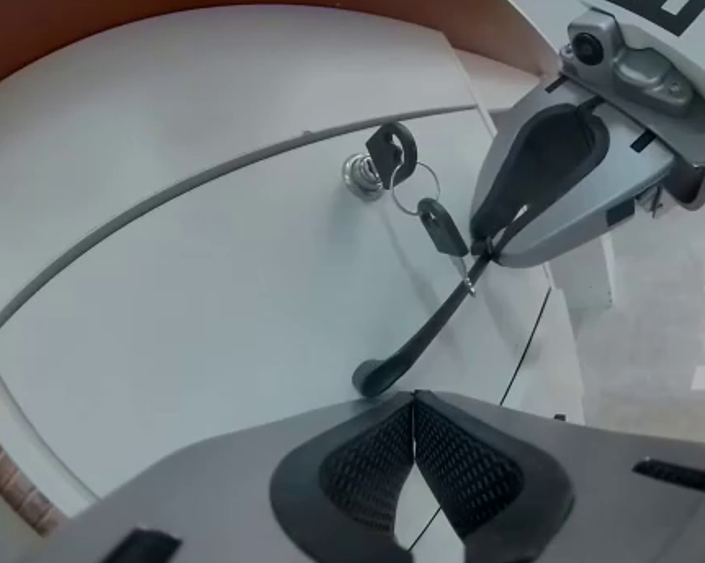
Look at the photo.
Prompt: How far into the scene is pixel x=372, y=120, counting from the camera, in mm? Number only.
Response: 116

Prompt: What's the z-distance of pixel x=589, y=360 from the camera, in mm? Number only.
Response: 448

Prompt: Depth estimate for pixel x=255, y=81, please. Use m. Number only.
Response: 0.089

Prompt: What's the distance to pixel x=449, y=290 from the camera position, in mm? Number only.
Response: 131

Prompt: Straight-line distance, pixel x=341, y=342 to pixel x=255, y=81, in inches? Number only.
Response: 4.6

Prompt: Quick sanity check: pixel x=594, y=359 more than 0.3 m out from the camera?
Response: yep

